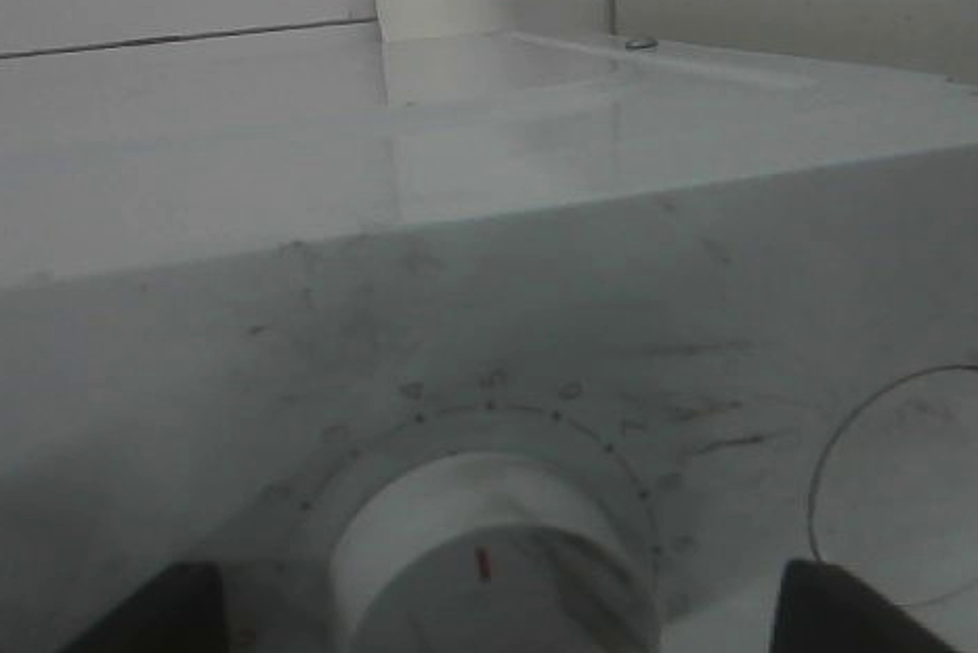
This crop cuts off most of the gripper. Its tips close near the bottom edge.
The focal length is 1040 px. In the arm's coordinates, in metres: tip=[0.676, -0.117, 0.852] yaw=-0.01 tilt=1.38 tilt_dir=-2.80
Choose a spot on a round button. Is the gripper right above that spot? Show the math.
Round button: at (928, 481)
Spot straight below the gripper: (492, 640)
Gap right in the image ≈ -0.012 m, after correcting for the viewing angle (in raw pixels, the point is right of the landing spot)
Gap up in the image ≈ 0.001 m
Image right, in the arm's axes = (cos(yaw), sin(yaw)) = (cos(-0.01), sin(-0.01)) = (1.000, -0.010)
Image up, in the arm's axes = (-sin(yaw), cos(yaw)) = (0.010, 1.000)
Move = gap right × image right + gap up × image up = -0.012 × (1.000, -0.010) + 0.001 × (0.010, 1.000) = (-0.012, 0.001) m
New position = tip + move = (0.676, -0.117) + (-0.012, 0.001) = (0.664, -0.116) m
Length of the move = √((-0.012)² + 0.001²) = 0.012 m
Lined up (within 0.02 m)? 0.012 < 0.02, so yes
